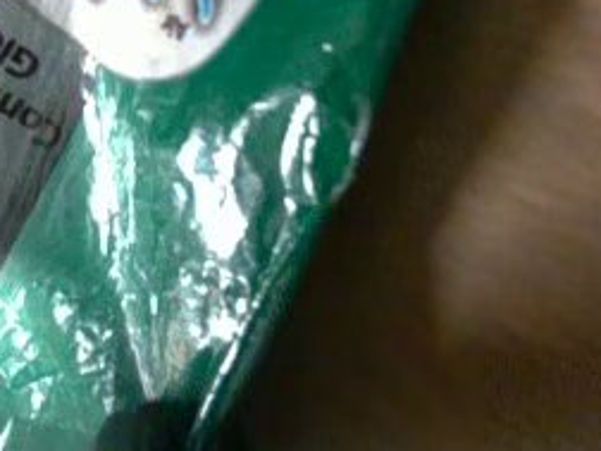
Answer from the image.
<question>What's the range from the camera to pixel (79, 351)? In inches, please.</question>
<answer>3.7</answer>
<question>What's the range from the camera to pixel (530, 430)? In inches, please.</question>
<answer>2.9</answer>
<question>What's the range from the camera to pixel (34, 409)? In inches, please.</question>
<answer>4.0</answer>
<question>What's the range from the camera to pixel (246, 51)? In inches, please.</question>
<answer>2.8</answer>
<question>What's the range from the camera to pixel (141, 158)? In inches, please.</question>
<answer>3.2</answer>
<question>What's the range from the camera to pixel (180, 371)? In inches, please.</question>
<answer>3.4</answer>
